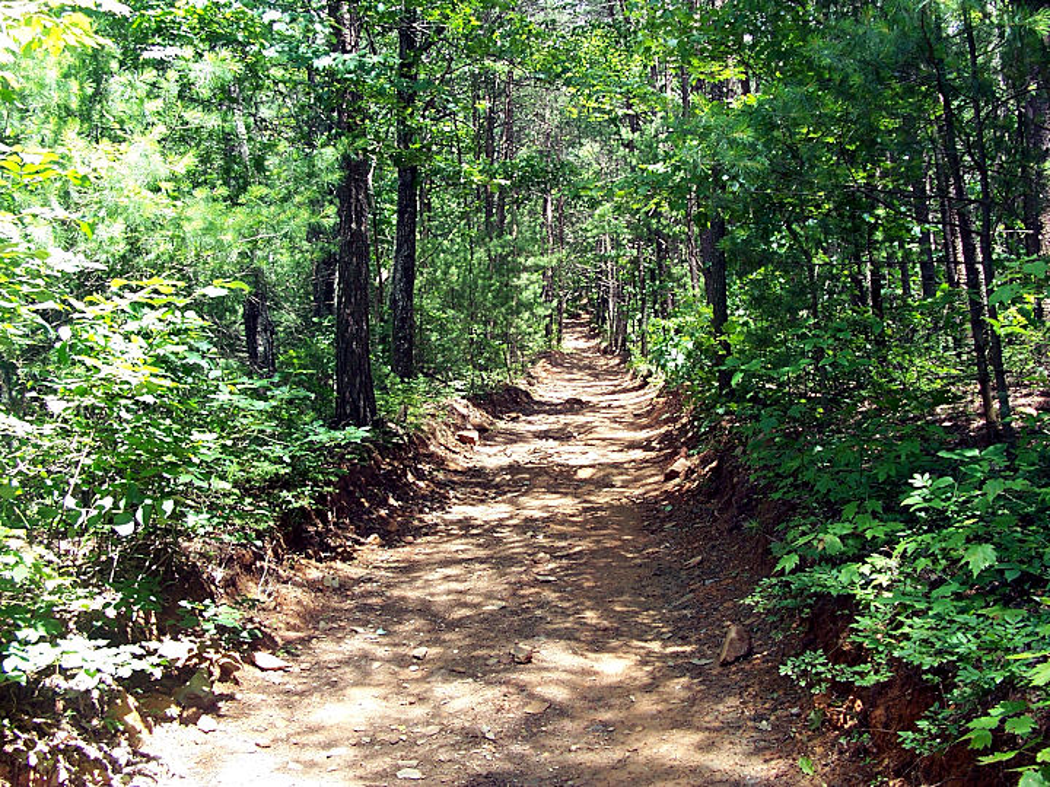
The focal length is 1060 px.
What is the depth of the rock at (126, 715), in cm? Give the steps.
Opposite edges: (113, 694), (144, 742)
Actual span ≈ 21.1 cm
Span in pixels = √((144 − 113)² + (742 − 694)²) = 57 px
Depth = focal length × actual span / span in pixels = 1060 × 21.1 / 57 = 392.4 cm
